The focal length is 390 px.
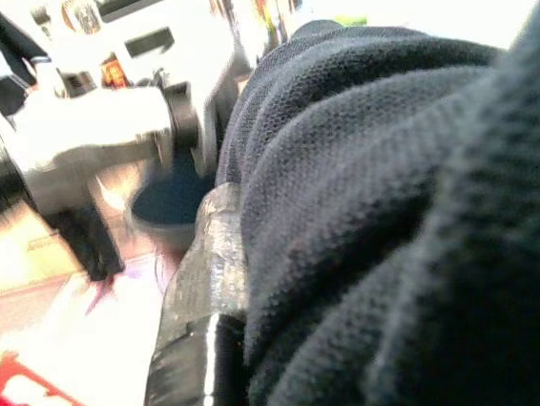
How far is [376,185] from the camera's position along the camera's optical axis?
0.06 metres

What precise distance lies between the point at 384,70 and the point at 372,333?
44 millimetres

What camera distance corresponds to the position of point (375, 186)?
0.205 ft

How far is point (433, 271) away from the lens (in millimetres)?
56

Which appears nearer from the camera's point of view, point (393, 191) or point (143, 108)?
point (393, 191)

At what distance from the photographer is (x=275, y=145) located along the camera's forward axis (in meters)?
0.06

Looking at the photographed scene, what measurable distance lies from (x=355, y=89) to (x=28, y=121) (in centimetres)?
26.9

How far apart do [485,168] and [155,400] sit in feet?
0.22

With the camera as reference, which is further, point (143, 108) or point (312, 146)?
point (143, 108)

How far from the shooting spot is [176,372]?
0.07 meters

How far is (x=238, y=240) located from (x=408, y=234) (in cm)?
2.9

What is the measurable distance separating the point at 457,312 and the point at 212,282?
0.04 meters

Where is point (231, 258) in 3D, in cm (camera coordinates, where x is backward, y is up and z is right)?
(-6.7, -1.0, -0.7)

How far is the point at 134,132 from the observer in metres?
0.27

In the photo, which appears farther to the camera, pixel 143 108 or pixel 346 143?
pixel 143 108

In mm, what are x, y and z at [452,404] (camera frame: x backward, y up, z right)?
(-61, -31, 28)

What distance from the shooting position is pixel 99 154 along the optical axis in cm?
26.1

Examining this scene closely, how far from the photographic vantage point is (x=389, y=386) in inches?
2.39

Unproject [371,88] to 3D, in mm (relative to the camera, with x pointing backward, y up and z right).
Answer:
(-64, 19, 17)

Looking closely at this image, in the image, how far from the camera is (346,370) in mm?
64
